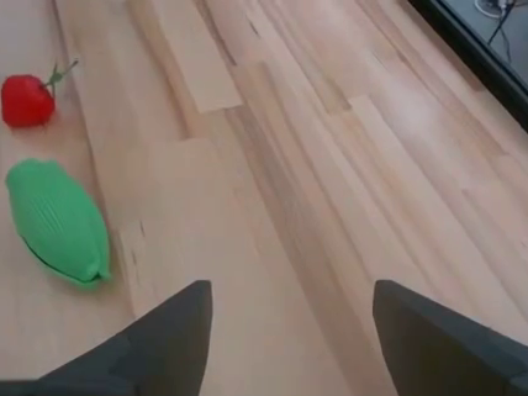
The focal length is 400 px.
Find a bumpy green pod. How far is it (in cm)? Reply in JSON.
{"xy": [59, 222], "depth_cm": 23.8}
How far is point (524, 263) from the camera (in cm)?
30.7
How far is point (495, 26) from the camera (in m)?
1.98
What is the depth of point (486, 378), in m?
0.06
